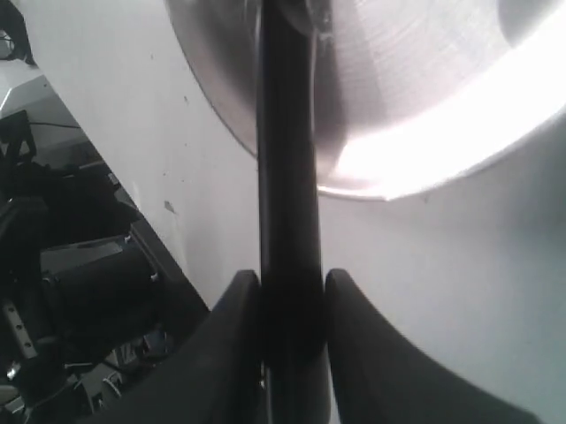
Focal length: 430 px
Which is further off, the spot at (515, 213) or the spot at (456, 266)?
The spot at (456, 266).
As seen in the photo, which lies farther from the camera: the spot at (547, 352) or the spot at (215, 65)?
The spot at (215, 65).
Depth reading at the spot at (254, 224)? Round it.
About 11 inches.
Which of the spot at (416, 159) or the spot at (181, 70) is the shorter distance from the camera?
The spot at (416, 159).
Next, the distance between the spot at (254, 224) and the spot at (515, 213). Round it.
About 7 inches.
